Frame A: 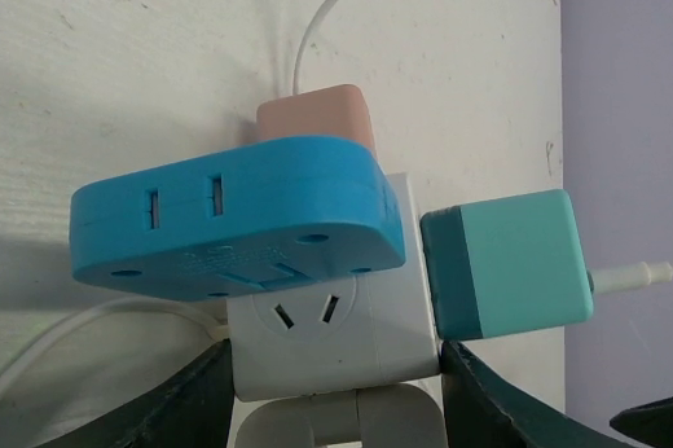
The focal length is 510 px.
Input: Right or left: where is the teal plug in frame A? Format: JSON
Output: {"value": "right"}
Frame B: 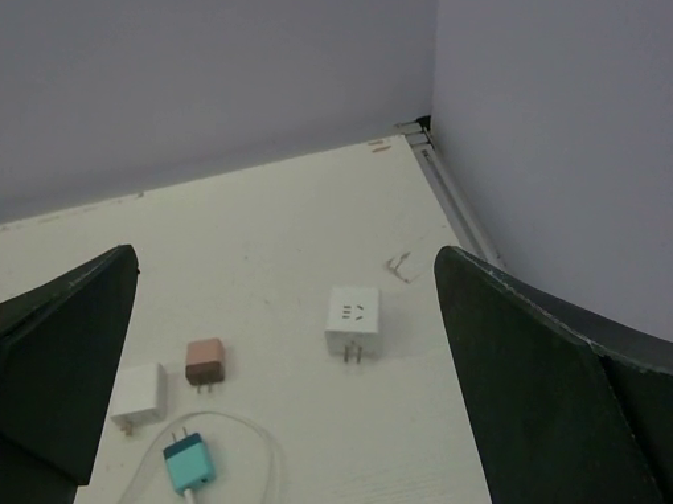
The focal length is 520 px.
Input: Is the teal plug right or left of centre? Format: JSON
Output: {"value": "left"}
